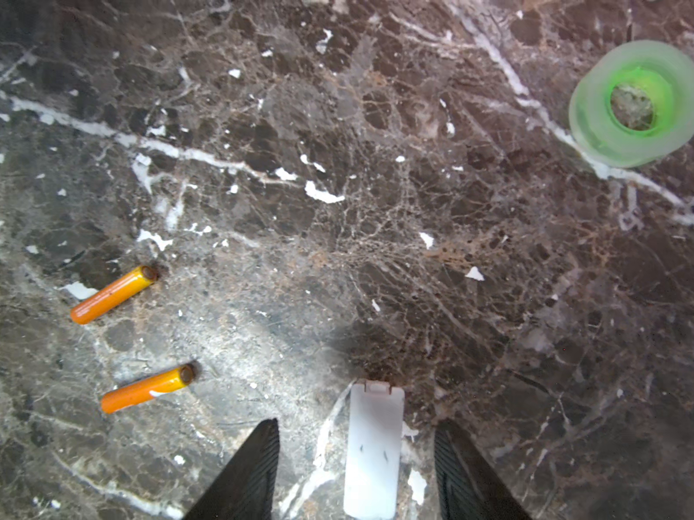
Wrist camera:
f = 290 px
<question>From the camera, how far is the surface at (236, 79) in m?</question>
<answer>0.163m</answer>
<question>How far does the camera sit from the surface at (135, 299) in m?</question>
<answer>0.159m</answer>
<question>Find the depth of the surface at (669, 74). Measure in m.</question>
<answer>0.132m</answer>
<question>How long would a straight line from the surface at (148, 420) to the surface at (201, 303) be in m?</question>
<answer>0.063m</answer>
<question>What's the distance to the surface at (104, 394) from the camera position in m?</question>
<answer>0.149m</answer>
